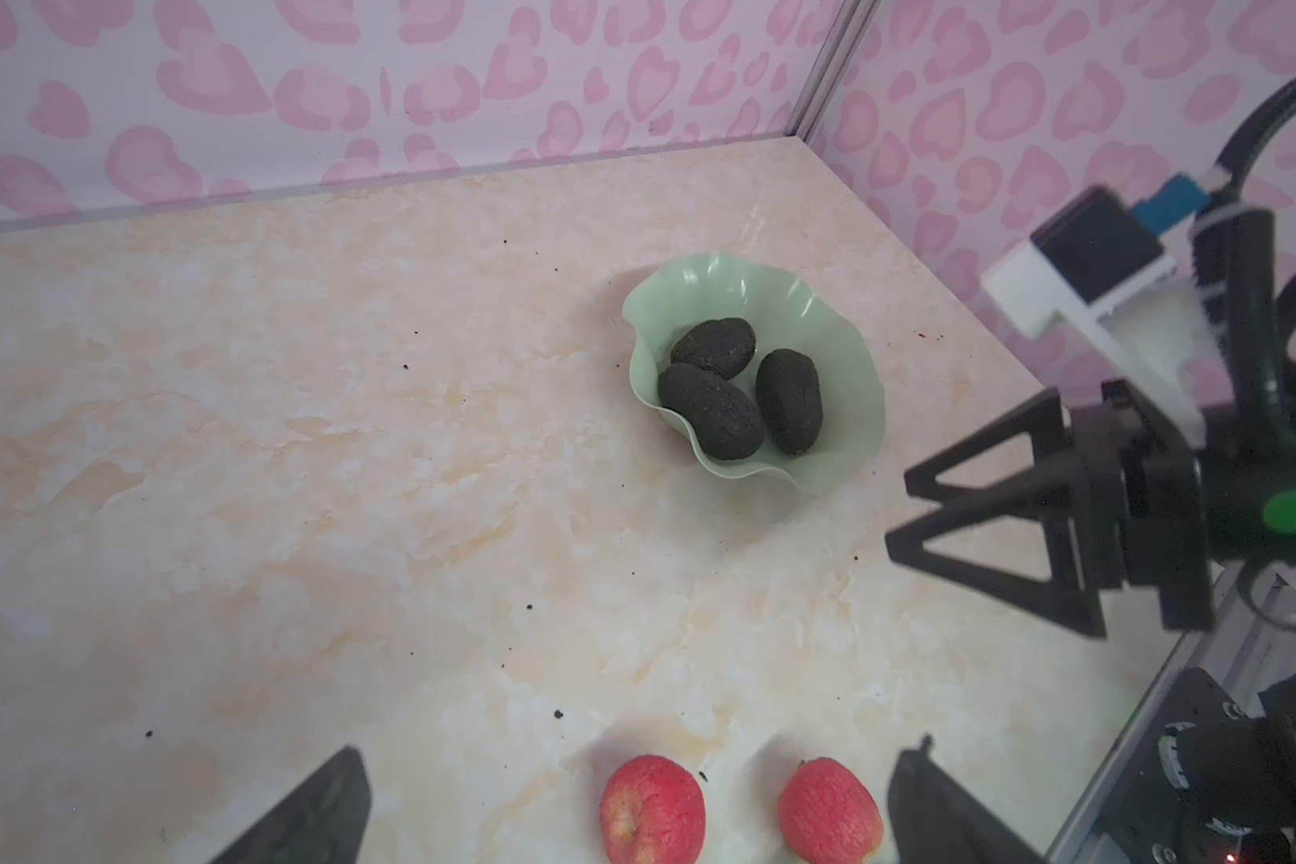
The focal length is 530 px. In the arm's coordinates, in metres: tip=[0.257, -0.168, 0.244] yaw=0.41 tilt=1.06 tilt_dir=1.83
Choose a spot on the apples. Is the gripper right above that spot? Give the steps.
Apples: pixel (650, 822)
Spot straight below the gripper: (509, 827)
Gap right in the picture ≈ 0.062 m
Gap up in the picture ≈ 0.000 m
Picture right, in the arm's axes = (cos(yaw), sin(yaw)) = (cos(0.41), sin(0.41)) = (0.917, 0.399)
Picture up, in the arm's axes = (-sin(yaw), cos(yaw)) = (-0.399, 0.917)
Move = gap right × picture right + gap up × picture up = 0.062 × (0.917, 0.399) + 0.000 × (-0.399, 0.917) = (0.057, 0.025) m
New position = tip + move = (0.257, -0.168) + (0.057, 0.025) = (0.314, -0.143) m
Length of the move = √(0.057² + 0.025²) = 0.062 m
Lined up (within 0.02 m)? 0.062 ≥ 0.02, so no
